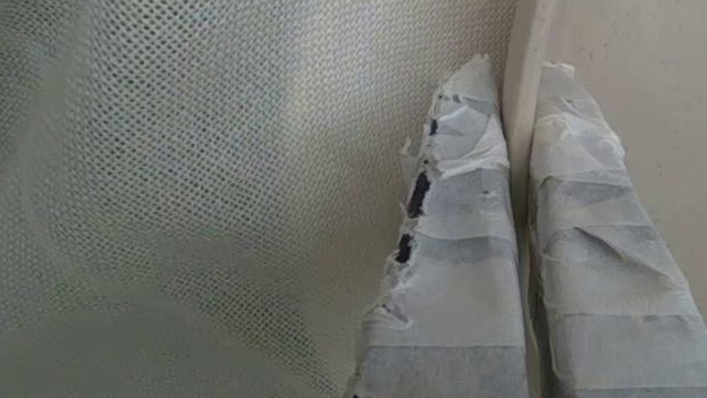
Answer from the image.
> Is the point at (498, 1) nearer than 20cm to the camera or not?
yes
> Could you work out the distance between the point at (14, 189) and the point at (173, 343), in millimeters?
about 39mm
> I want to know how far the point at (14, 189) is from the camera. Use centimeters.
about 11.5cm
